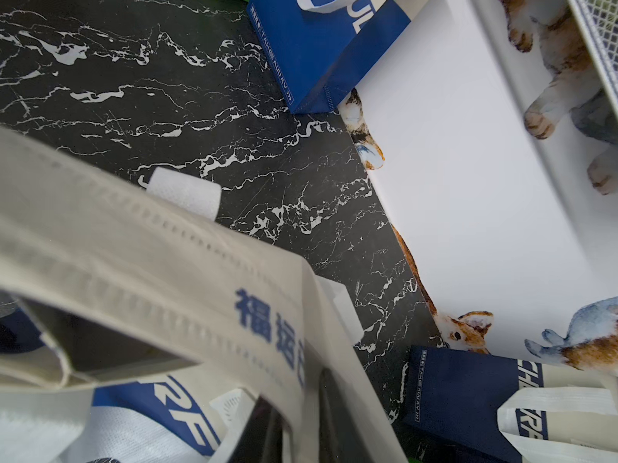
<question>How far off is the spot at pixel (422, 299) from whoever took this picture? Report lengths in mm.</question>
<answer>The camera is 537 mm from the spot at pixel (422, 299).</answer>
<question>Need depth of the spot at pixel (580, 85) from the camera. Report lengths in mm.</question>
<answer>Looks like 330 mm.</answer>
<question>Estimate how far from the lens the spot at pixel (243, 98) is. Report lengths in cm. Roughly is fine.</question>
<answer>It's roughly 41 cm from the lens.</answer>
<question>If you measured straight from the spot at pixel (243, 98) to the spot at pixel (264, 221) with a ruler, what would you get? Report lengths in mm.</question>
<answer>Somewhere around 189 mm.</answer>
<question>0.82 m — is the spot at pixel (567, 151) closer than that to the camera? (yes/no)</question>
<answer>Yes.</answer>
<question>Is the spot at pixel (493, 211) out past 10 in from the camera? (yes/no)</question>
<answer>Yes.</answer>
